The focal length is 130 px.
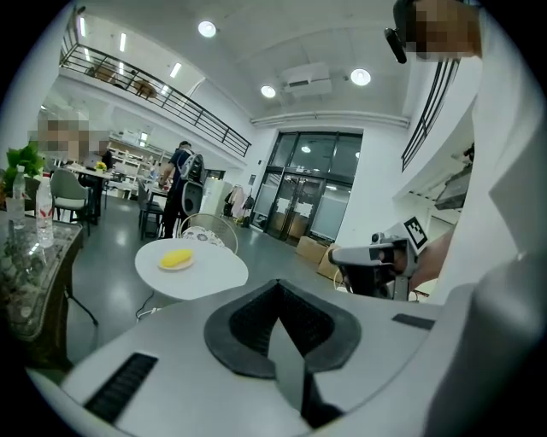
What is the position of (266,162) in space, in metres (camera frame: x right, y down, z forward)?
(-0.399, -2.341, 5.164)

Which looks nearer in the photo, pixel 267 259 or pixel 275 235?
pixel 267 259

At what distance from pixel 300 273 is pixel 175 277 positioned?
2.433m

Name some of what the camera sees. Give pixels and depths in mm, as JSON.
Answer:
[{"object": "corn cob", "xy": [176, 259], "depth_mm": 419}]

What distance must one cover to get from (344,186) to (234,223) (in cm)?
403.6

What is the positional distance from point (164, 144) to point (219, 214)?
3.401 meters

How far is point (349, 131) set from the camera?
3.721 metres

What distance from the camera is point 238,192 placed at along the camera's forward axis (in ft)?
15.808

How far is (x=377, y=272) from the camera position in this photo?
0.191 m

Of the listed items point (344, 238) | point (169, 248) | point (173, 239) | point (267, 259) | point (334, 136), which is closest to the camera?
point (169, 248)

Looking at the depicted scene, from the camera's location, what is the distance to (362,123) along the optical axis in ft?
10.741

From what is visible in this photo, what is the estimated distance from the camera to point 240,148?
521.0 centimetres

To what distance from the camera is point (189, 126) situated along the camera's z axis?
3.175 m

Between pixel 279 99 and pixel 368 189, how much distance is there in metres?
4.555

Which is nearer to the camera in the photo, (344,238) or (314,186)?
(344,238)

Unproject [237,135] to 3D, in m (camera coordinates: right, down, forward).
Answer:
(-1.627, -3.515, 4.801)

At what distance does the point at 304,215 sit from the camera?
4.371m

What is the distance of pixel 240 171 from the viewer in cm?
559.7
